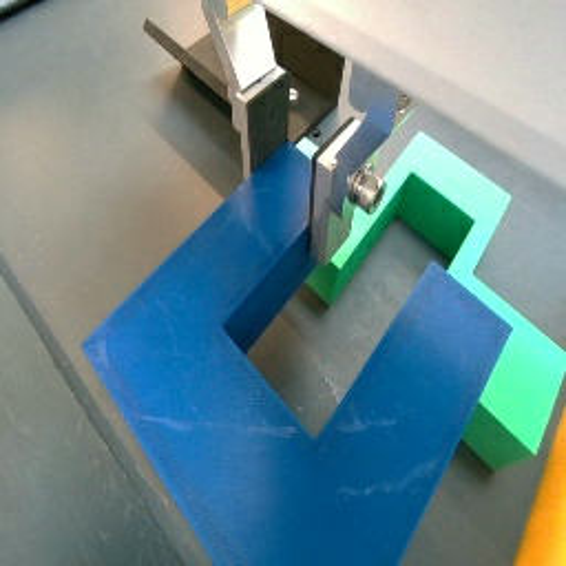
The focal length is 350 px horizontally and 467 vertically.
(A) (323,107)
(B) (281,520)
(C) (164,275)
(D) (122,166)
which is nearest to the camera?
(B) (281,520)

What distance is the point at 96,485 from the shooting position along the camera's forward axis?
0.467ft

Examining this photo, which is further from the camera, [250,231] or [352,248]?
[352,248]

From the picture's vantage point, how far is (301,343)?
18.9cm

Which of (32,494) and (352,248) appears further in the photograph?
(352,248)

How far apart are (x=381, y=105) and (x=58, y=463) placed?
0.160m

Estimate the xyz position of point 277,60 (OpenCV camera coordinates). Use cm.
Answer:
(0.1, -13.6, 28.0)

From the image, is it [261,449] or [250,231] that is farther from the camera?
[250,231]

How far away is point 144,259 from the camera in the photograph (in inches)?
8.19

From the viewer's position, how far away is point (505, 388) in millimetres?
151

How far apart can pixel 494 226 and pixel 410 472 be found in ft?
0.449

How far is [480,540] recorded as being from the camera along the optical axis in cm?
15.3

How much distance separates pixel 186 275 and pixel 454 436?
9.7 centimetres

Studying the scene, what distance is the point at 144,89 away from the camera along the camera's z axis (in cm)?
27.3

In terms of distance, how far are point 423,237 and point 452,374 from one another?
0.409ft

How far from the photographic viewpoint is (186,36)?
30.4 cm

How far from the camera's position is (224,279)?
0.414ft

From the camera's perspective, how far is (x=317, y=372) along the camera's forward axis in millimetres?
183

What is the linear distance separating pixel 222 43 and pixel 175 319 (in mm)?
77

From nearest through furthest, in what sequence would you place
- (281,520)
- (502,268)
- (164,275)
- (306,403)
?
(281,520) → (164,275) → (306,403) → (502,268)

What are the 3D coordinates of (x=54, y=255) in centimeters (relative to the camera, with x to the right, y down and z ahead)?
(-13.5, -1.2, 20.7)

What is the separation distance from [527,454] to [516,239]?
0.121m

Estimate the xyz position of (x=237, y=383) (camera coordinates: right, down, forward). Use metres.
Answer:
(-0.012, 0.024, 0.109)
